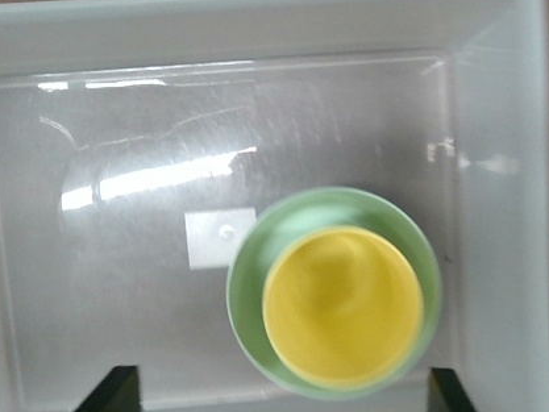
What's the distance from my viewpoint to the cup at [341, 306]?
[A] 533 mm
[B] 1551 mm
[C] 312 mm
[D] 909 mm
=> [C]
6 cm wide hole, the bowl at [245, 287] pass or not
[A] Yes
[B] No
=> [B]
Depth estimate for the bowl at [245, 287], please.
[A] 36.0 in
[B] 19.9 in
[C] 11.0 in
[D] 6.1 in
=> [C]
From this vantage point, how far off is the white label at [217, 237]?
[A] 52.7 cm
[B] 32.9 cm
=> [B]
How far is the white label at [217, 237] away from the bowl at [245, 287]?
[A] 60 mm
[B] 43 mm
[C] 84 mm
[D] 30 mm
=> [A]
